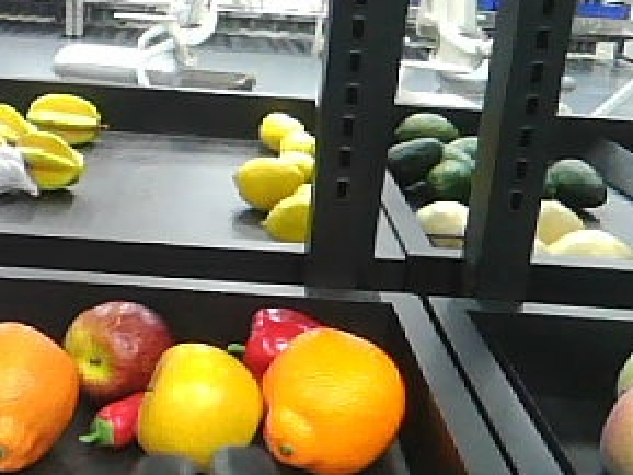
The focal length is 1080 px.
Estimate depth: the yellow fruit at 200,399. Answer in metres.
Around 0.662 m.
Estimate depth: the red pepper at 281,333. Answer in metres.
Around 0.769 m.
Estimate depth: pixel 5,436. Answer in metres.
Around 0.639 m.
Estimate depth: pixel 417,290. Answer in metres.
Around 0.953 m.
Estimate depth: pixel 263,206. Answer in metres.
Around 1.254 m.
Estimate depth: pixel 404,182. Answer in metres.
Around 1.369 m.
